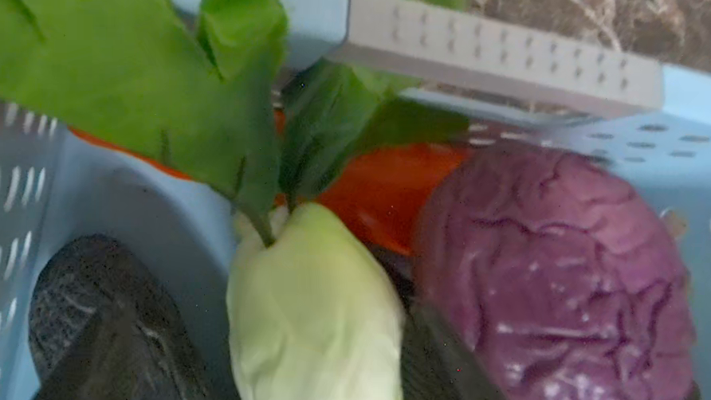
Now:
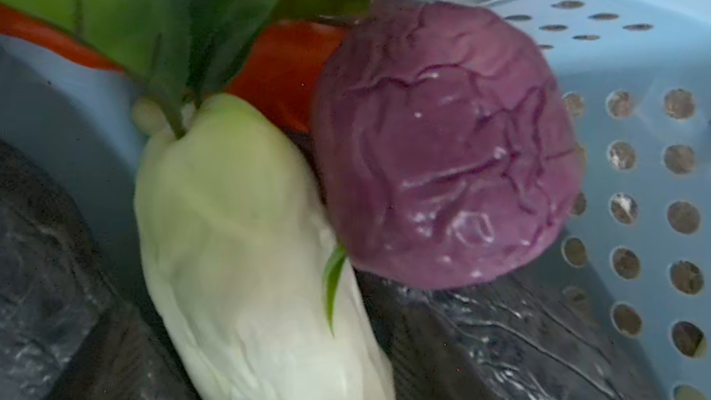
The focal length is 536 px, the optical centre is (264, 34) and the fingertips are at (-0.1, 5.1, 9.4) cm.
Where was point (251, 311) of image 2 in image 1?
out of view
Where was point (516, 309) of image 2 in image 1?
out of view
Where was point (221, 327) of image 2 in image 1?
out of view
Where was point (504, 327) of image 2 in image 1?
out of view
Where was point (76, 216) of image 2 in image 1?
[177, 319]
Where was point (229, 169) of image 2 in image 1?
[311, 284]
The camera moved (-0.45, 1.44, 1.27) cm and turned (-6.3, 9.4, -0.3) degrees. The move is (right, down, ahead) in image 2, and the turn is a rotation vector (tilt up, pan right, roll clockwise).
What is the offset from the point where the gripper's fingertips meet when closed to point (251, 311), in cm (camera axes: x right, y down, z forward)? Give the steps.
In image 1: out of view, so can't triangulate
Estimated depth ≈ 10.3 cm
Right of the camera ≈ -0.2 cm
Down from the camera ≈ 5.0 cm
From the fingertips = (right, down, depth) − fingertips = (-0.2, 5.0, 10.3) − (-0.1, 5.1, 9.4) = (-0.1, -0.1, 0.9) cm
If I closed now, would that point be between the fingertips? maybe
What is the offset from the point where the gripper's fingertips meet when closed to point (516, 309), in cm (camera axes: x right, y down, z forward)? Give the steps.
In image 1: out of view, so can't triangulate
Estimated depth ≈ 13.4 cm
Right of the camera ≈ 6.3 cm
Down from the camera ≈ 6.5 cm
From the fingertips = (right, down, depth) − fingertips = (6.3, 6.5, 13.4) − (-0.1, 5.1, 9.4) = (6.4, 1.4, 4.0) cm
If I closed now, would that point be between the fingertips? no
